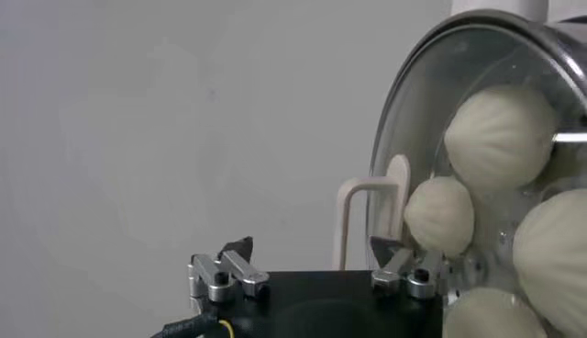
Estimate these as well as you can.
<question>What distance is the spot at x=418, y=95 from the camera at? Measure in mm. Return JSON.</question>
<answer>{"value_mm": 285}</answer>
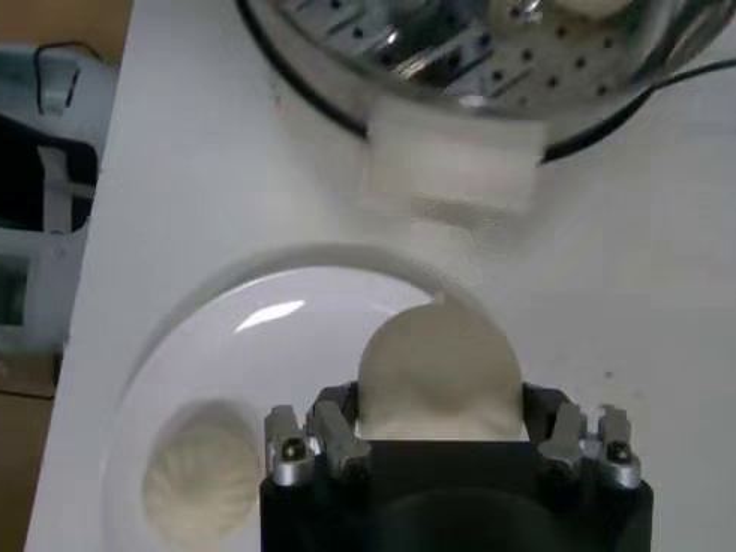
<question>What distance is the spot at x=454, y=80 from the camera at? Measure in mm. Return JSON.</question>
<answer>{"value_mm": 297}</answer>
